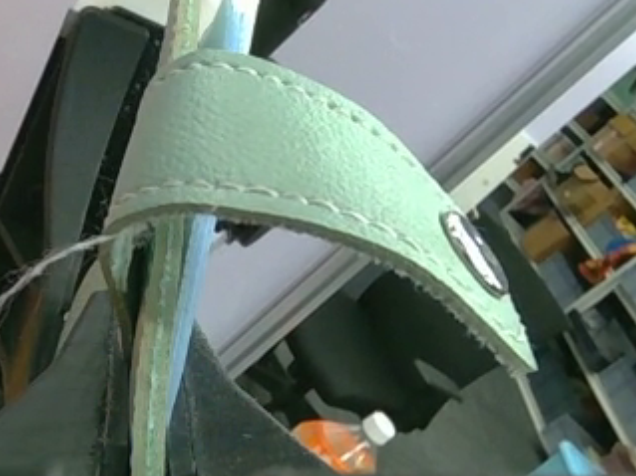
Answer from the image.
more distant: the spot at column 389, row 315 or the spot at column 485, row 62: the spot at column 389, row 315
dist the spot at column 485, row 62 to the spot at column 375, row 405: 1.82 m
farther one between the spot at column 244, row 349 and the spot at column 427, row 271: the spot at column 244, row 349
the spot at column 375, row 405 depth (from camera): 2.58 m
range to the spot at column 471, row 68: 0.88 m
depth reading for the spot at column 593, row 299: 5.61 m
